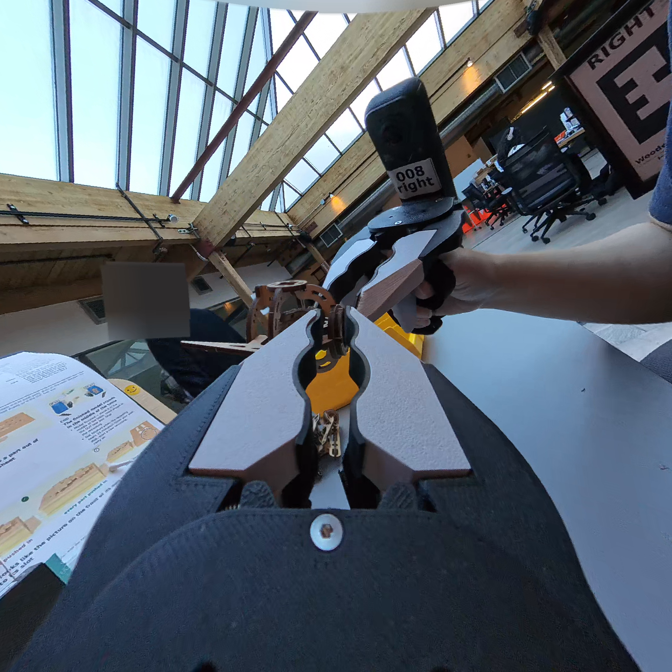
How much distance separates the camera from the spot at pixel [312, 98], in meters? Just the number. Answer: 3.819
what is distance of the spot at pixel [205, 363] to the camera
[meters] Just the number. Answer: 1.292
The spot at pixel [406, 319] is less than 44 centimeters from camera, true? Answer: Yes
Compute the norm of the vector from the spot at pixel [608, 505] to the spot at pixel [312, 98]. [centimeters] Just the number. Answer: 495.4
